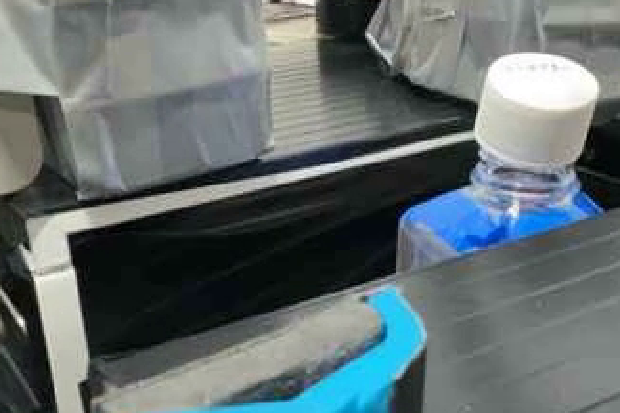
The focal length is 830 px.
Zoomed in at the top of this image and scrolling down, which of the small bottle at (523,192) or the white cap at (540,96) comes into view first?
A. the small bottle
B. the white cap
B
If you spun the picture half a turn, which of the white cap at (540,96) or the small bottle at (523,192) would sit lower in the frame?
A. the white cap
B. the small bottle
A
